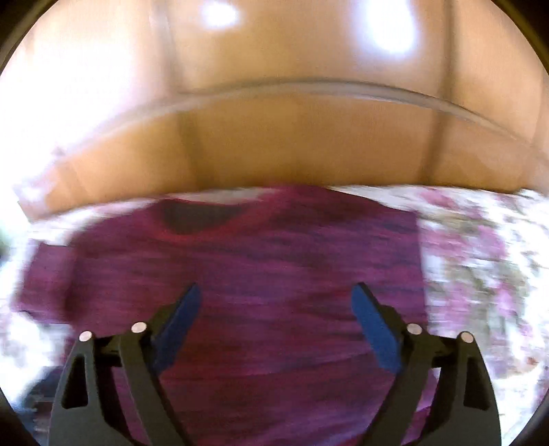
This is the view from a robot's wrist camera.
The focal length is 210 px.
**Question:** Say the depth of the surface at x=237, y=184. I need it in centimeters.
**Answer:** Close to 35.0 cm.

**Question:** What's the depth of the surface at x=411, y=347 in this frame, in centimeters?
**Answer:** Roughly 5.8 cm from the viewpoint.

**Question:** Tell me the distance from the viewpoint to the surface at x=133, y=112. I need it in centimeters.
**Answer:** Close to 25.2 cm.

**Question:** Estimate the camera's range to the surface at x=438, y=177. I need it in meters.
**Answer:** Roughly 0.289 m.

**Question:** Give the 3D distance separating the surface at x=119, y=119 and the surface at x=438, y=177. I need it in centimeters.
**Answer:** ~58.3 cm

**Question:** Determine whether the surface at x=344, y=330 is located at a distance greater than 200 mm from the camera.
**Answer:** no

